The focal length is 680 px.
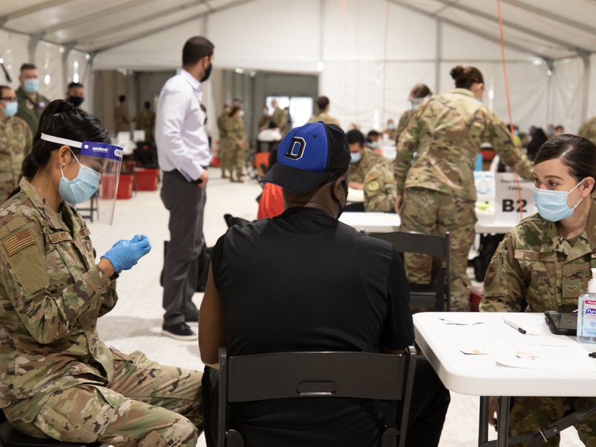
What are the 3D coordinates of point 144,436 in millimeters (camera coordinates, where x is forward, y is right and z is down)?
(1798, -405, 562)

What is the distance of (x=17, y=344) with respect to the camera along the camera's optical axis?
1852 mm

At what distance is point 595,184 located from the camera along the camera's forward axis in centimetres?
229

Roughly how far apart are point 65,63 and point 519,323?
13719mm

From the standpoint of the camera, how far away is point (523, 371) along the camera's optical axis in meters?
1.70

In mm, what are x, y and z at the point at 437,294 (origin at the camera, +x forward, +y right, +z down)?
(3595, 733, 374)

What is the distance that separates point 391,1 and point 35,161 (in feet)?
53.2

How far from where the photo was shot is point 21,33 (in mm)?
11611

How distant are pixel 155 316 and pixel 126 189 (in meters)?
6.70

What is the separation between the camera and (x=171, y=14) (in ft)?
49.7

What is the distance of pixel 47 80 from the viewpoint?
13071mm

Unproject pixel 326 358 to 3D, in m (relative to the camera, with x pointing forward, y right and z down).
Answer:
(1.55, 0.07, 0.31)

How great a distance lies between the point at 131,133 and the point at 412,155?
626 inches

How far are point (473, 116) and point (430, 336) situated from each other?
8.05 feet

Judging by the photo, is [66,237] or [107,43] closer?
[66,237]

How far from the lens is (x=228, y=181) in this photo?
47.7 feet

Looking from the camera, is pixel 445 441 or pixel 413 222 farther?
pixel 413 222

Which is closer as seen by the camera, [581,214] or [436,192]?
[581,214]

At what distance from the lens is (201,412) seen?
2102mm

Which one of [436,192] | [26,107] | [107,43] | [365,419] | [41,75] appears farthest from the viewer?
[107,43]

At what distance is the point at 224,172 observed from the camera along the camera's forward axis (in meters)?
15.6

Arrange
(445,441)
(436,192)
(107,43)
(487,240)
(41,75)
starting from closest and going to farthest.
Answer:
(445,441) → (436,192) → (487,240) → (41,75) → (107,43)

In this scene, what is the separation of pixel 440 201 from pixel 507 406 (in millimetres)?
2432
